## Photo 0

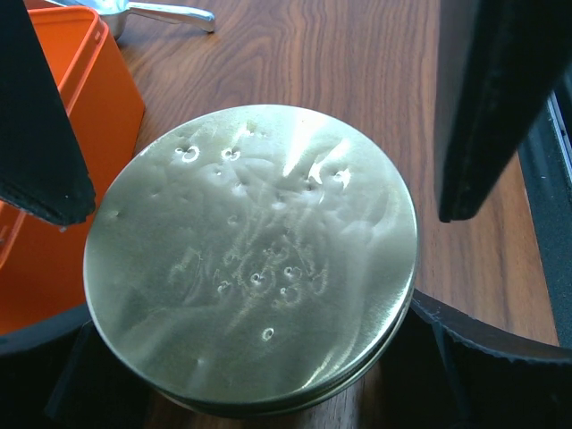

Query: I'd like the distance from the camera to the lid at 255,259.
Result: 80 millimetres.
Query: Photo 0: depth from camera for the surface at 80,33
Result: 207 millimetres.
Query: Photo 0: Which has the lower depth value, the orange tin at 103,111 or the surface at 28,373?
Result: The surface at 28,373.
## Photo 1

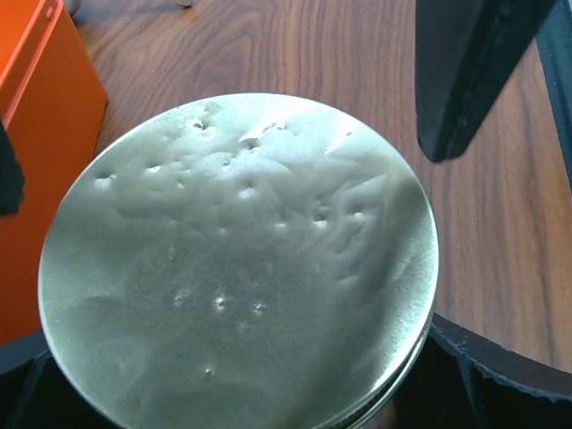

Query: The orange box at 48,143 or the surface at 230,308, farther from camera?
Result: The orange box at 48,143.
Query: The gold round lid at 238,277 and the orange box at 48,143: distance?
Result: 130 millimetres.
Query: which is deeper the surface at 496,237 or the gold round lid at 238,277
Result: The surface at 496,237.
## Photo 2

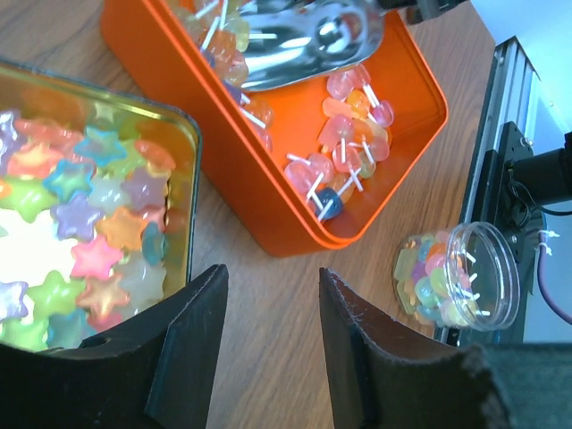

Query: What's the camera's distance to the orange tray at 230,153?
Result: 178 millimetres.
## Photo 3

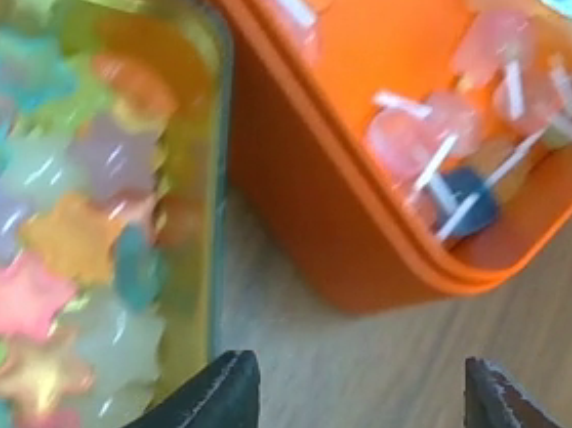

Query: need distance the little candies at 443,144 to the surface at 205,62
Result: 96 millimetres.
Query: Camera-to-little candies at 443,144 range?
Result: 251 millimetres.
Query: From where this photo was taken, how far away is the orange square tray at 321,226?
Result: 206 millimetres.
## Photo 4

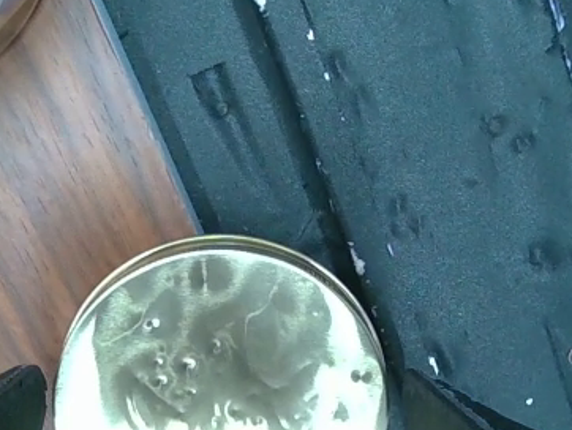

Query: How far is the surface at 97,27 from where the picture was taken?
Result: 145 millimetres.
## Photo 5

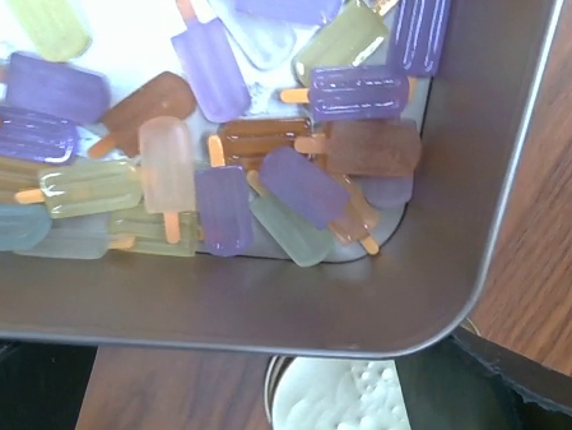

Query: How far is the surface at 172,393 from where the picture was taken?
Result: 178 millimetres.
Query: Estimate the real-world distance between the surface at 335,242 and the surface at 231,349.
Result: 64 millimetres.
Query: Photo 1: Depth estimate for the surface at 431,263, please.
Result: 80 millimetres.
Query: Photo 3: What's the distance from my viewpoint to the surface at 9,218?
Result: 190 millimetres.
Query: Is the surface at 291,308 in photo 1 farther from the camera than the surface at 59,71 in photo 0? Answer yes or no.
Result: No.
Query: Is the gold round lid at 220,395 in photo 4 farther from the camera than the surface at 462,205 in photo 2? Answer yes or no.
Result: No.
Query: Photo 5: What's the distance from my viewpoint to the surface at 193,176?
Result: 143 millimetres.
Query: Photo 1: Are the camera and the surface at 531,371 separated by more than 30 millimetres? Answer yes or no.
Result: Yes.
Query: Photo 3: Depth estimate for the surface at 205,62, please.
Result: 184 millimetres.
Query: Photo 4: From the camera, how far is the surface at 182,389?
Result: 133 millimetres.
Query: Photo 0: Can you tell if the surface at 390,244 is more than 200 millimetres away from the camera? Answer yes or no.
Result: No.
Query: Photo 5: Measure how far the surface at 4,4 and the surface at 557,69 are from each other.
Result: 158 millimetres.
